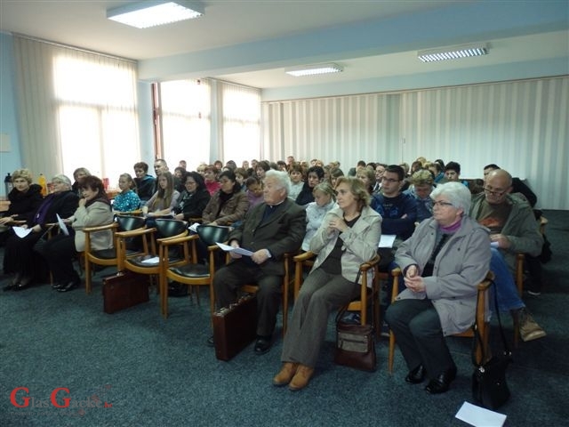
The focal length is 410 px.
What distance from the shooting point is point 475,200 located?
3352mm

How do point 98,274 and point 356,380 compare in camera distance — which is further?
point 98,274

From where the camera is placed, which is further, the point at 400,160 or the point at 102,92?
the point at 400,160

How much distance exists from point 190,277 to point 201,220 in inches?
58.7

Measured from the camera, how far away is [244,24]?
5375mm

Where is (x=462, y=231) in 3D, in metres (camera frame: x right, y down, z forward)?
(0.98, 0.10, 2.24)

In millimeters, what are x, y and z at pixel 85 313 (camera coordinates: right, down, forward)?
(-1670, 840, 3438)

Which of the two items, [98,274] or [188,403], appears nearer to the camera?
[188,403]

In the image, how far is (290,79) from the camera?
9461 mm

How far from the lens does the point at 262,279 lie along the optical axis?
2.86 metres

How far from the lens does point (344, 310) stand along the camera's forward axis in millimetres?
2539

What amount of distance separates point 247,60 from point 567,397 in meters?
5.68

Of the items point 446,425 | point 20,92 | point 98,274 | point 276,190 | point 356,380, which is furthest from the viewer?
point 20,92

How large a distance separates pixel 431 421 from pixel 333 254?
3.64 ft

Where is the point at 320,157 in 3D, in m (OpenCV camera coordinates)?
(0.93, -1.43, 10.55)

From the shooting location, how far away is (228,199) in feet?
14.1

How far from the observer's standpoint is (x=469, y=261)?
2.17 m

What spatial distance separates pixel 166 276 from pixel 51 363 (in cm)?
98

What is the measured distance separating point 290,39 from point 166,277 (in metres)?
4.10

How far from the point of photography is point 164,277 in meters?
3.31

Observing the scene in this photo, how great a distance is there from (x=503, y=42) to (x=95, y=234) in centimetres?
654

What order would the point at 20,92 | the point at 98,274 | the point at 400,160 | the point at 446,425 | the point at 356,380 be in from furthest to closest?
the point at 400,160 > the point at 20,92 > the point at 98,274 > the point at 356,380 > the point at 446,425

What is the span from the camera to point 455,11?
4773 millimetres
